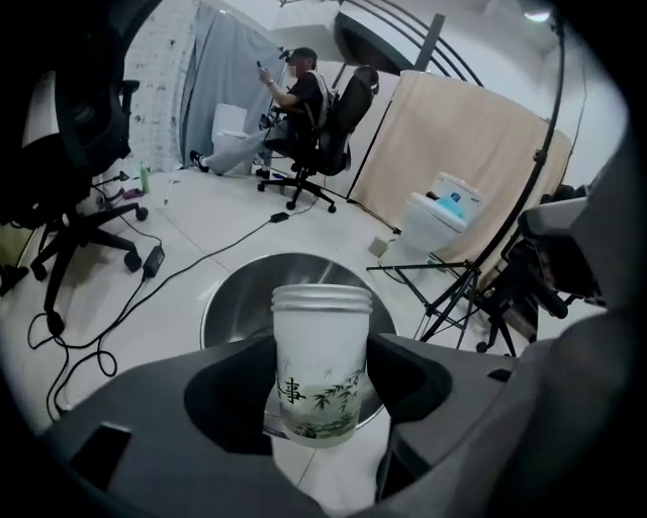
Operator: What's the range from the camera to the point at (334,162)? Round it.
Robot: 94 cm
Operator: Quick one: depth of the point at (238,140)? Round it.
Robot: 105 cm
Operator: How far is the point at (429,171) from me, looking through this camera? Round it.
Robot: 116 cm
Operator: Say the depth of the point at (409,334). Round it.
Robot: 54 cm
Operator: Compare the point at (428,184) with the point at (361,205): which one is closer to the camera?
Robot: the point at (428,184)
Operator: Taking 30 cm as the threshold, is the point at (269,247) beyond it from the camera? Reply YES or NO.
Robot: YES
